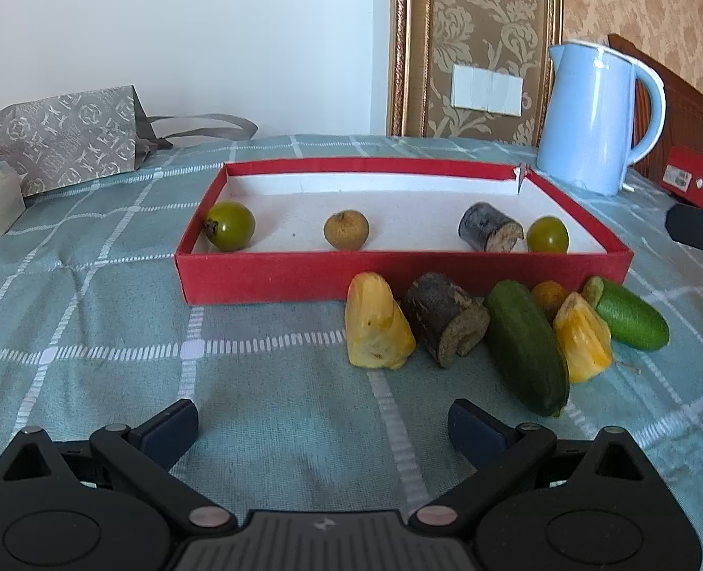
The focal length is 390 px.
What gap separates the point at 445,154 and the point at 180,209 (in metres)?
0.393

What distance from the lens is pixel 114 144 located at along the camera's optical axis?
404 millimetres

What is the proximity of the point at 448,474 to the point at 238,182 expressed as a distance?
1.025 ft

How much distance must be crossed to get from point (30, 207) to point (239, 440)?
0.454 meters

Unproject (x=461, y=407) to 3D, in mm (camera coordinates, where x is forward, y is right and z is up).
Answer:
(132, 41, -44)

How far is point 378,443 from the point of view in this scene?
147 mm

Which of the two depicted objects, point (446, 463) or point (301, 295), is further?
point (301, 295)

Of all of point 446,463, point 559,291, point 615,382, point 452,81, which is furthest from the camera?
point 452,81

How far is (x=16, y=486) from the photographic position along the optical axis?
0.047 m

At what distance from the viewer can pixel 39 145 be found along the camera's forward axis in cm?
35.8

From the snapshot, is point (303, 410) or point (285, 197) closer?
point (303, 410)

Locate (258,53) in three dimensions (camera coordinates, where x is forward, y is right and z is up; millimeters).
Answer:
(644, -172, 456)

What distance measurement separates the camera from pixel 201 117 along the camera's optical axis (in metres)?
0.535

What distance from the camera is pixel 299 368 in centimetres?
18.0

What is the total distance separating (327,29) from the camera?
0.649m

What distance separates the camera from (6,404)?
134mm

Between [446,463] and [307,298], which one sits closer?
[446,463]

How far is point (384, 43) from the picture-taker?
24.91 inches

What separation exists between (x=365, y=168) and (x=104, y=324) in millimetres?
272

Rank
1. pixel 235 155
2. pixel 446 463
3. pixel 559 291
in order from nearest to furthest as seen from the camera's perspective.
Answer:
1. pixel 446 463
2. pixel 559 291
3. pixel 235 155

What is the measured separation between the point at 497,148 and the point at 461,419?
1.971ft

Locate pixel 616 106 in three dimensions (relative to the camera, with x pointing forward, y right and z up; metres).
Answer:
(0.441, 0.406, 0.276)

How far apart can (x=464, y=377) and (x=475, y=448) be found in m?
0.064
